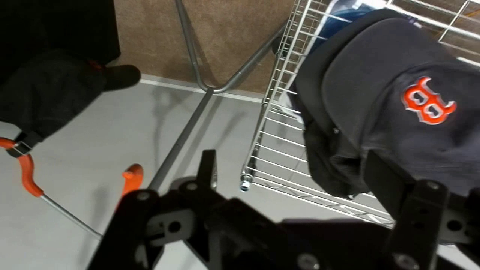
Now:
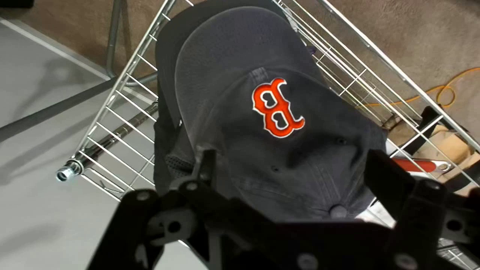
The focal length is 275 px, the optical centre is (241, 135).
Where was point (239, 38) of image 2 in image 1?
[372, 54]
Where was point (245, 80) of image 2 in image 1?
[392, 88]
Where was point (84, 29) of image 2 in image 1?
[164, 55]
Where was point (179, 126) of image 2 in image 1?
[335, 133]
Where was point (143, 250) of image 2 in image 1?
on the gripper
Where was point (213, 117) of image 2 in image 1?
[372, 123]
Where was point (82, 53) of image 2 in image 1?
[166, 75]
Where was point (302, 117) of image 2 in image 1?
[452, 101]
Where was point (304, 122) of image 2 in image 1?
[455, 105]
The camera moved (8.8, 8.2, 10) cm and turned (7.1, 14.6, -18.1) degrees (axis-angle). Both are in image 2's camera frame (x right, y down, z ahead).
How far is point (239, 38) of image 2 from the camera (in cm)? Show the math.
Same point in image 1: (372, 54)
Lens distortion: small
Without the rotation = (372, 54) rotated by (-7.1, -14.6, 18.1) degrees = (304, 124)
Disparity in y = 124 - 38 = 86 px
Pixels from centre = 124 - 135 = -11 px
Depth = (focal length · move down - pixels from centre · move ahead) / disparity = (275 · 8.2 - (-11) · 10) / 86 = (2255 - (-110)) / 86 = 2365 / 86 = 27.5 cm
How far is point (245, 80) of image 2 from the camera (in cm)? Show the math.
Same point in image 1: (392, 88)
Lens distortion: small
Without the rotation = (392, 88) rotated by (-7.1, -14.6, 18.1) degrees = (312, 159)
Disparity in y = 159 - 80 = 79 px
Pixels from centre = 159 - 135 = 24 px
Depth = (focal length · move down - pixels from centre · move ahead) / disparity = (275 · 8.2 - 24 · 10) / 79 = (2255 - 240) / 79 = 2015 / 79 = 25.5 cm
